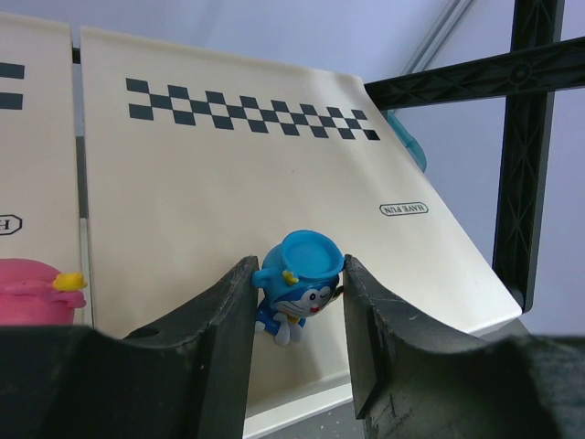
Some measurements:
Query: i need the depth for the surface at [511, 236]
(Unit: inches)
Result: 9.5
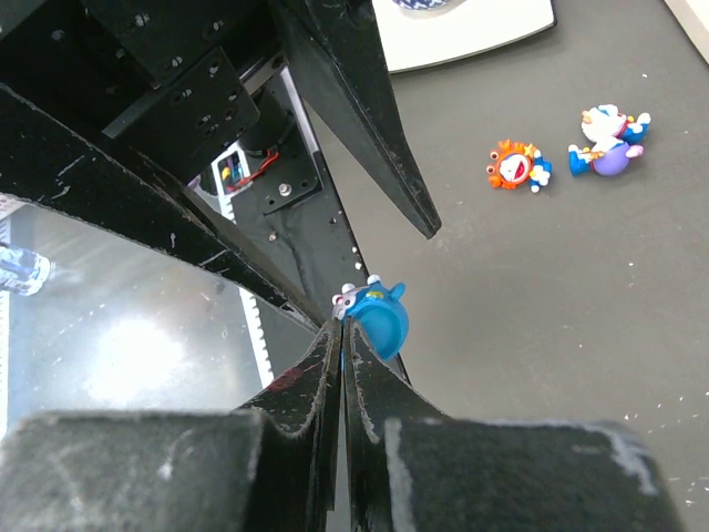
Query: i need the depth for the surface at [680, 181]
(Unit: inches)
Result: 13.0
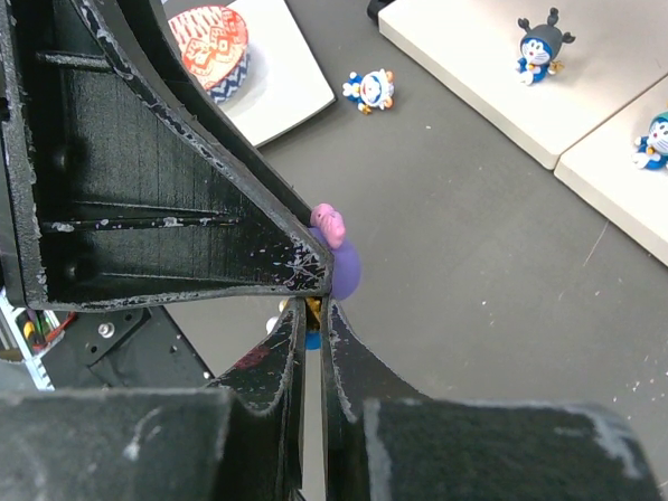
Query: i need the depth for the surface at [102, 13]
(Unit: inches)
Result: 3.7
